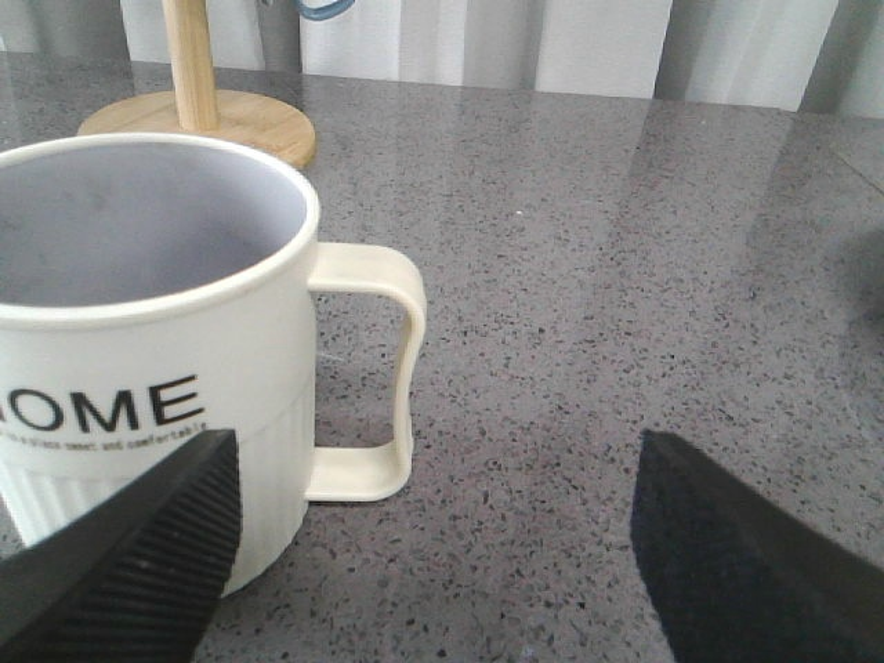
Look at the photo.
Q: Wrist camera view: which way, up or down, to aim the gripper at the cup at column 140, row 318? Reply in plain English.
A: Go up to aim at the cup at column 140, row 318.
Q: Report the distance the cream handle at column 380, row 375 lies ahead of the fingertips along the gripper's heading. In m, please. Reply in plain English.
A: Still 0.13 m.
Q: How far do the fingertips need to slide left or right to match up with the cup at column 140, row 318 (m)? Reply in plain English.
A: 0.05 m to the left.
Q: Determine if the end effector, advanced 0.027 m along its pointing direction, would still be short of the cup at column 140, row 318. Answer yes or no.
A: No
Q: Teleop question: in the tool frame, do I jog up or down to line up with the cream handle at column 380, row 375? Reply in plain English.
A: It's down in the gripper's frame.
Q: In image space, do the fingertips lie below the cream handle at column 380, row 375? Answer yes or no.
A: Yes.
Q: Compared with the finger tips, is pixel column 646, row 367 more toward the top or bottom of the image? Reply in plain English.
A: Pixel column 646, row 367 is nearer the top of the image than the finger tips.
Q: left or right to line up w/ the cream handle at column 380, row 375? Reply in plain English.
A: My answer: left.
